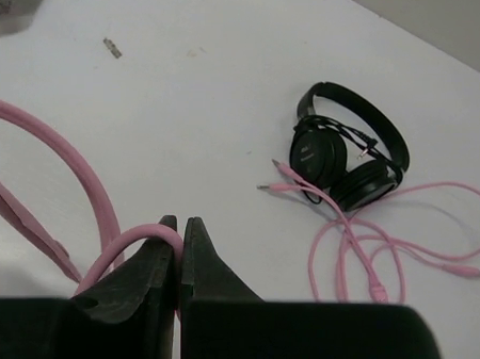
In photo terms, if a rope tied to the headphones is pulled leftwards, does the headphones move toward the centre or away from the centre?
toward the centre
Would the test x > width / 2 evaluate to true for the earcup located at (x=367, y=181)?
yes
Suppose the headphones gets bumped rightward in the photo. Does that move it toward the centre?
no
